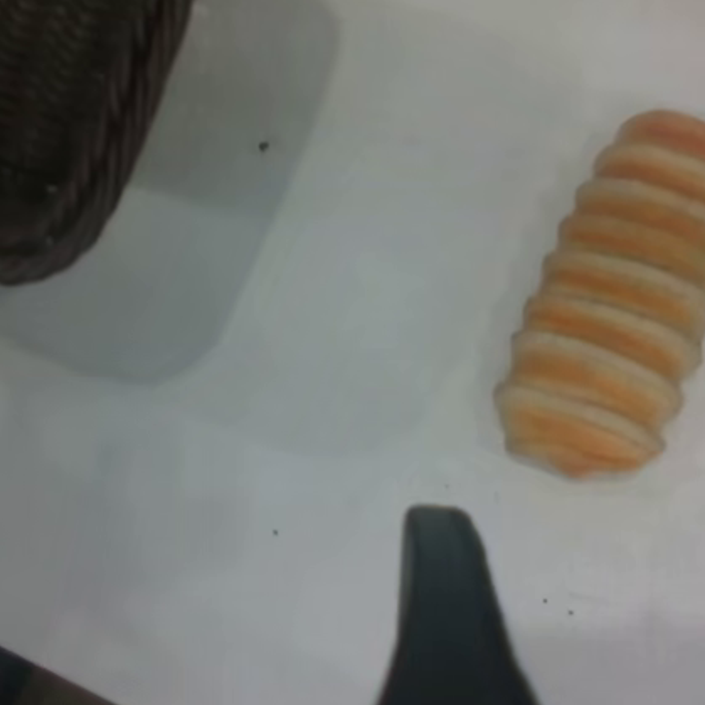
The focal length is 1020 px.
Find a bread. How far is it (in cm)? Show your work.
Pixel: (623, 308)
Edge pixels: (559, 469), (697, 120)
Size in pixels = √((697 − 559)² + (469 − 120)²) = 375 px
Actual size ≈ 14.5 cm
Depth = focal length × actual size ÷ size in pixels = 1020 × 14.5 ÷ 375 = 39.4 cm
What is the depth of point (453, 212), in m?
0.446
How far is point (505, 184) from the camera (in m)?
0.445
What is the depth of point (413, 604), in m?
0.100
